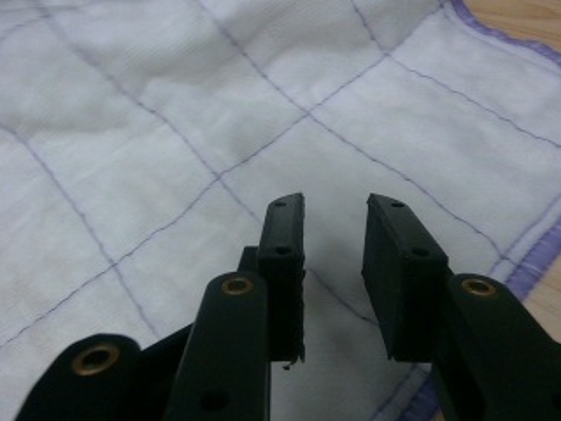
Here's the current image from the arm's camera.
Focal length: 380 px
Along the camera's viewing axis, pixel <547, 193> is 4.9 inches out.
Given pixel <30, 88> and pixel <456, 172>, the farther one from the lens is pixel <30, 88>.
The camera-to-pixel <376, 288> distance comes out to 3.5 inches.
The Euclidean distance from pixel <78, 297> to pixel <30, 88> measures 3.8 inches.
